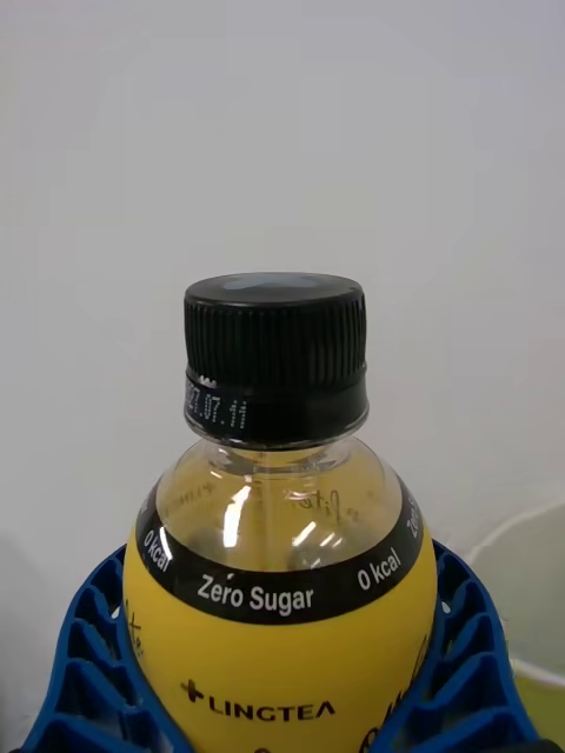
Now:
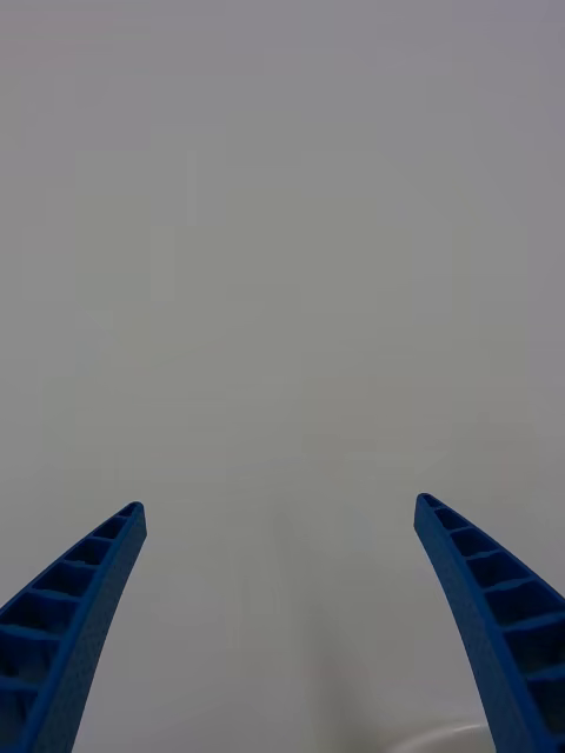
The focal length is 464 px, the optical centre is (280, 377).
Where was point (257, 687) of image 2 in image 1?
[432, 484]
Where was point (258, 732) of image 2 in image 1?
[434, 511]
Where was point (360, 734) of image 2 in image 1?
[500, 508]
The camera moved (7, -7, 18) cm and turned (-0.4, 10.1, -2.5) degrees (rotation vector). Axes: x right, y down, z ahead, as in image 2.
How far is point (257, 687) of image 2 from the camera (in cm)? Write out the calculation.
Match in image 1: (432, 484)
Lens distortion: small
With the camera's turn undone = (432, 484) rotated by (0.4, -10.1, 2.5) degrees = (341, 481)
Disparity in y = 481 - 687 = -206 px
Pixels from centre = 481 - 377 = 104 px
Depth = (focal length * move down - pixels from centre * move ahead) / disparity = (464 * (-7) - 104 * 18) / (-206) = (-3248 - 1872) / (-206) = -5120 / (-206) = 24.9 cm
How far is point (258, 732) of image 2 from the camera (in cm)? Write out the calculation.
Match in image 1: (434, 511)
Lens distortion: too large to triangulate
Estimated depth ~ 24.5 cm
